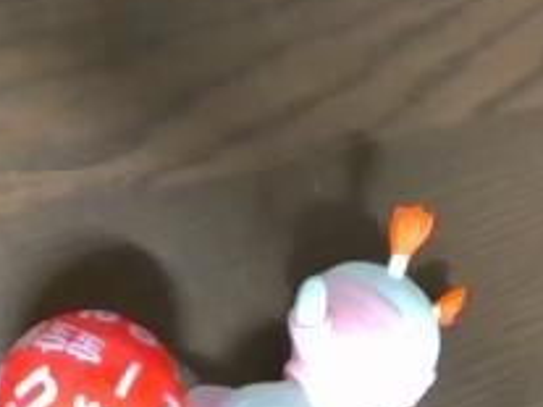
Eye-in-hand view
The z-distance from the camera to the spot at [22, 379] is 25.6cm.
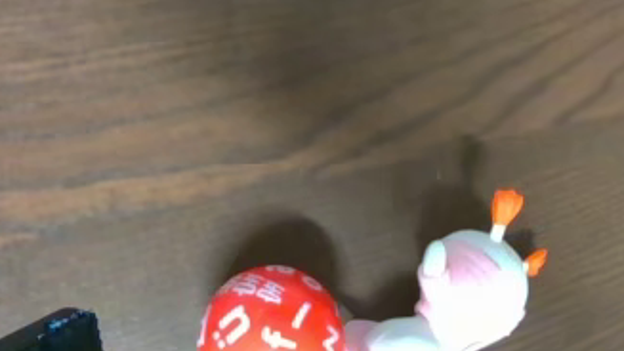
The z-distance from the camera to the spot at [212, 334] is 26.5cm.
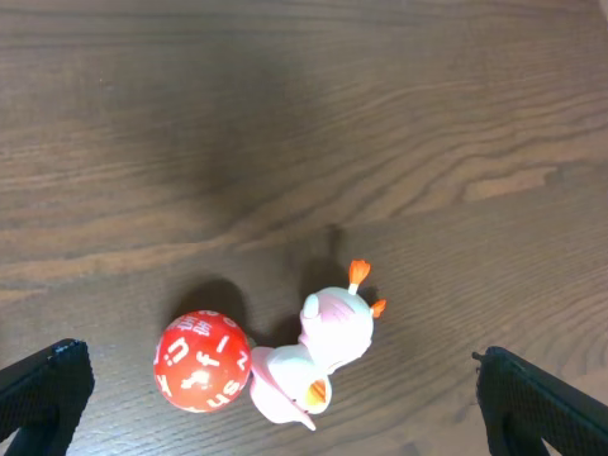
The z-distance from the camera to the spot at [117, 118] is 32.3cm.
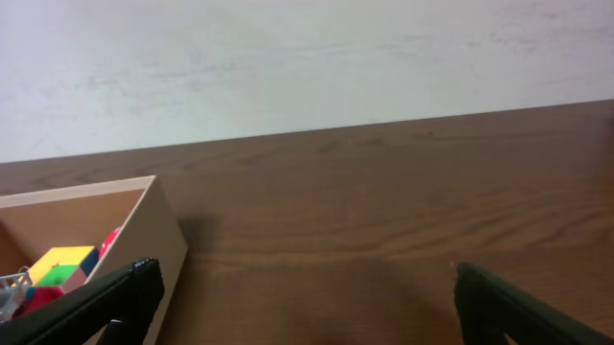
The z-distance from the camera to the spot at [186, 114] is 60.7cm.
